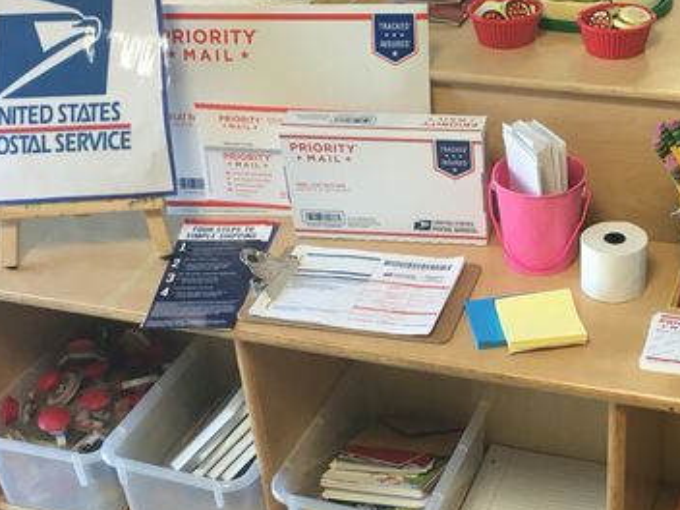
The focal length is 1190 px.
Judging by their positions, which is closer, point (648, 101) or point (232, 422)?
point (648, 101)

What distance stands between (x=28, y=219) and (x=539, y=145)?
0.71 metres

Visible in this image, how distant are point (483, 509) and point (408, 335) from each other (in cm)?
41

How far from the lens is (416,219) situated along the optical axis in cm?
153

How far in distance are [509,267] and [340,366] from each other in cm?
36

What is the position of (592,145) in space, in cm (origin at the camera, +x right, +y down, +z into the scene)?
(32, -14, 148)

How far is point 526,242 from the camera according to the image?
143 centimetres

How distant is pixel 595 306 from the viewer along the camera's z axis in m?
1.39

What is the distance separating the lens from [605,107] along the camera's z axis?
4.75 ft

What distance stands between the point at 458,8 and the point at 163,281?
0.55 m

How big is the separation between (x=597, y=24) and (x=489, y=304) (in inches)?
15.4

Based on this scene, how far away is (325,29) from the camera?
152 centimetres

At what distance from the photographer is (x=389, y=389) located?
5.96 ft

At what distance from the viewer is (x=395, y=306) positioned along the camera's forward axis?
4.64 feet

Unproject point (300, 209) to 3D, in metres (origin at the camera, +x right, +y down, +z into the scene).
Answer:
(-0.05, -0.06, 1.56)

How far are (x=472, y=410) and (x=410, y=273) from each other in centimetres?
41

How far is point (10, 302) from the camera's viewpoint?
5.58ft

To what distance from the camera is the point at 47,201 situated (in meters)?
1.60

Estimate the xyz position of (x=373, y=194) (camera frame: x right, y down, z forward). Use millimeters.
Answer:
(44, -77, 1520)
